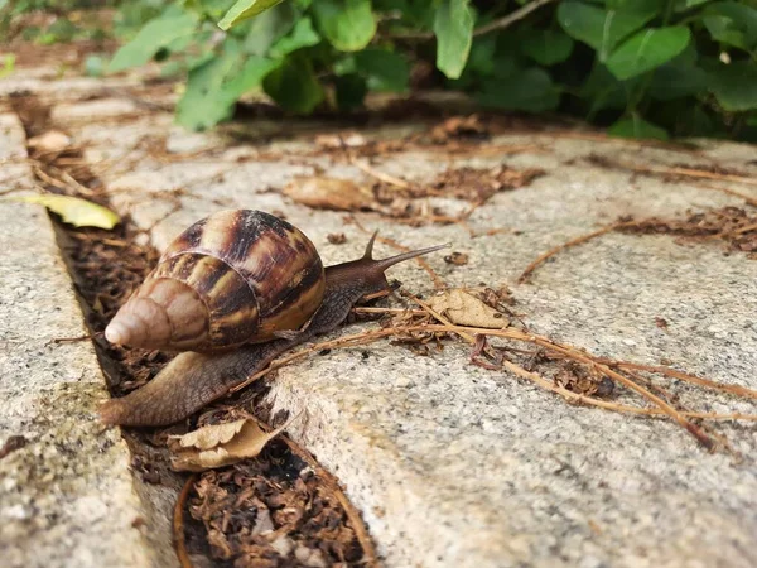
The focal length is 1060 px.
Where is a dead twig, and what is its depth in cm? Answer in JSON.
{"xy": [568, 246], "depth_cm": 37.8}
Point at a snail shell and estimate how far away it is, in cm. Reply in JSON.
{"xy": [223, 285], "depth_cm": 30.8}
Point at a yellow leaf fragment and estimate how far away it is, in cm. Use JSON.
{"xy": [220, 444], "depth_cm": 28.6}
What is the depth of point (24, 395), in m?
0.286
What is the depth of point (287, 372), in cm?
30.5
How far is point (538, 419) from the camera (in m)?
0.278
